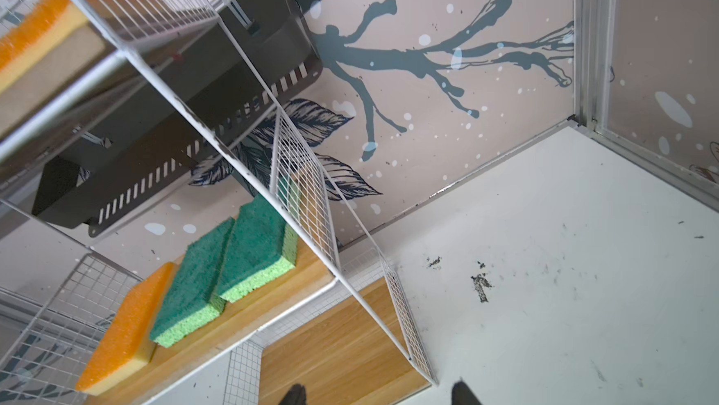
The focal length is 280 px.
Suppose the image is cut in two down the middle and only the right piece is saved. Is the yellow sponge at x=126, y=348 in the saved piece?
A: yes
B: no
B
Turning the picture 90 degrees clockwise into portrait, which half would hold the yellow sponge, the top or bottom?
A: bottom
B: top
B
